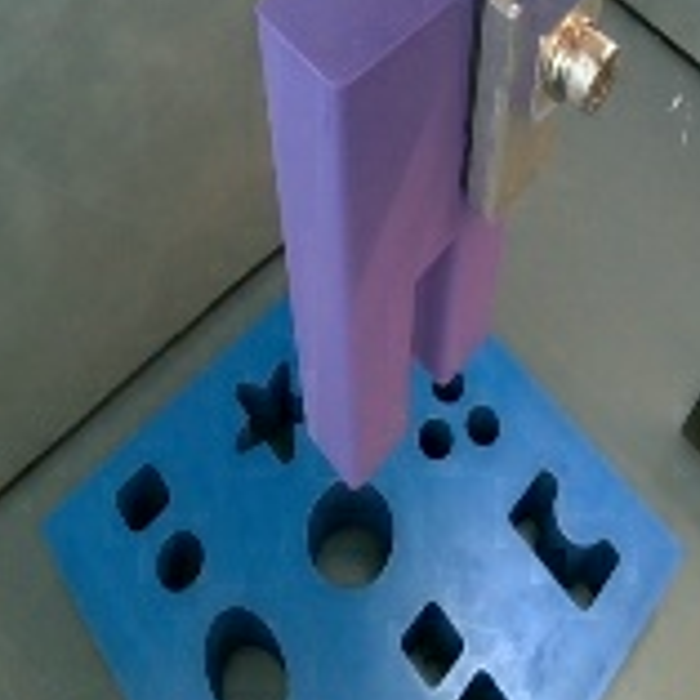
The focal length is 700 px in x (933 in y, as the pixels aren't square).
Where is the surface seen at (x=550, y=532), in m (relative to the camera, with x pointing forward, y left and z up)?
(0.362, -0.104, -0.071)

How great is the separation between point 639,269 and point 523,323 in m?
0.094

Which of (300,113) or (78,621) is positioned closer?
(300,113)

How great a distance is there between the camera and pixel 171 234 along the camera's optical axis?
44.0 centimetres

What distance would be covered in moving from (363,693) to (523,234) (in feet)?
0.889

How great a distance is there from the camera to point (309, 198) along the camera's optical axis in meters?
0.130

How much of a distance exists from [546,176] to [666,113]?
0.122 meters

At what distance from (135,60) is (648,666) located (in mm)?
384

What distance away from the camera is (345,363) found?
155 mm

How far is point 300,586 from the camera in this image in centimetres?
34.2

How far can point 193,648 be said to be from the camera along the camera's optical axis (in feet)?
1.092

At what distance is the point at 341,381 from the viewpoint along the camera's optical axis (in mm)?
162

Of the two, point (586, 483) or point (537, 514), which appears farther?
point (537, 514)

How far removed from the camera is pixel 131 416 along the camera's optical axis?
436 millimetres

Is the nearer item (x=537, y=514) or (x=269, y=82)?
(x=269, y=82)

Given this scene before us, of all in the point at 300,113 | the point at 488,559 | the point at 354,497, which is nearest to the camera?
the point at 300,113

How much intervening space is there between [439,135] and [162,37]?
1.091 ft

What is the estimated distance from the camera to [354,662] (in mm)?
328

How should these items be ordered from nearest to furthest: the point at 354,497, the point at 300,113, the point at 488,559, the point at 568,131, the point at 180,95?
the point at 300,113 < the point at 488,559 < the point at 354,497 < the point at 180,95 < the point at 568,131

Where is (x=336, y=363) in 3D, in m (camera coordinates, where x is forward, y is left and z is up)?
(0.158, 0.003, -0.002)

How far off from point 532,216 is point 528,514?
0.591 ft

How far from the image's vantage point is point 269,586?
343mm

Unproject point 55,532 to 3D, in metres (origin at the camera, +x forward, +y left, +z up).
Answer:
(0.356, 0.141, -0.065)
